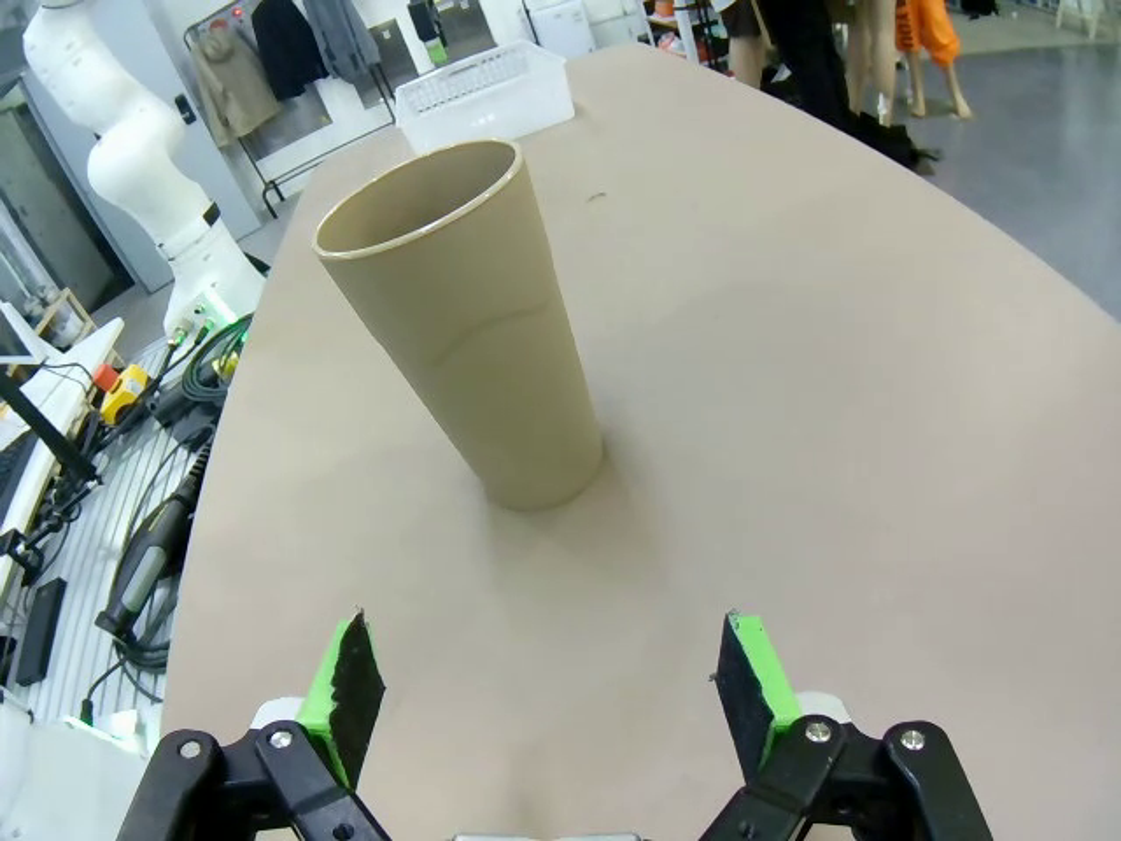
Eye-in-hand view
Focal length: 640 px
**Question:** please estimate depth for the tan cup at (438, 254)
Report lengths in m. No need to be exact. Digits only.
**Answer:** 0.20

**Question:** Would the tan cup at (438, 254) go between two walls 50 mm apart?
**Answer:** No.

